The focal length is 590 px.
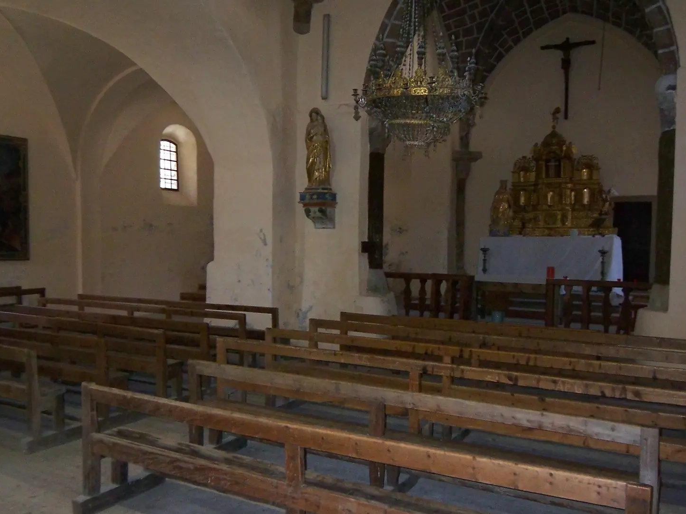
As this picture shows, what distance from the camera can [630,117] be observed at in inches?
438

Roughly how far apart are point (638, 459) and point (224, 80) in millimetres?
5834

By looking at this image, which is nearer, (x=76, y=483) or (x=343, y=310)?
(x=76, y=483)

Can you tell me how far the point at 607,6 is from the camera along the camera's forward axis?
10288 millimetres

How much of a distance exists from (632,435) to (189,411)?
194cm

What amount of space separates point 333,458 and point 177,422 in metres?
1.57

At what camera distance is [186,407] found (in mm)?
2778

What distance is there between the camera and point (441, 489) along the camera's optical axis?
3.41 meters

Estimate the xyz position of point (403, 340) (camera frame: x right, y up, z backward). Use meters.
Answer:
(0.53, -0.73, -5.11)

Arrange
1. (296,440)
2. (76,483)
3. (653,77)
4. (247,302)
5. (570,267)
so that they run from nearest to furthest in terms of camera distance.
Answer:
(296,440) < (76,483) < (247,302) < (570,267) < (653,77)

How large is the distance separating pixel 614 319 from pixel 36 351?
7107mm

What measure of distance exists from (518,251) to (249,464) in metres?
7.53

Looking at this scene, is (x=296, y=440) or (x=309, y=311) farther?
(x=309, y=311)

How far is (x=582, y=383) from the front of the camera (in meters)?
3.21

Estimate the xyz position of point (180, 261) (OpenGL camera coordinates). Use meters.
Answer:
(-3.31, -0.10, -11.93)

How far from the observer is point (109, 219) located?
34.8ft

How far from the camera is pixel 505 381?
3.36 m

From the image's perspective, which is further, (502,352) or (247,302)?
(247,302)

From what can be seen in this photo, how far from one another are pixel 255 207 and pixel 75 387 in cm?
309

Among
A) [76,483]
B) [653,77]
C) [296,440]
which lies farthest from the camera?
[653,77]

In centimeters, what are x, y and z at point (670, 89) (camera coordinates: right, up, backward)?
(338, 173, -604)

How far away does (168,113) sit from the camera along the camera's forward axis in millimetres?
11541

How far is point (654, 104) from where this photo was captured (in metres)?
10.8
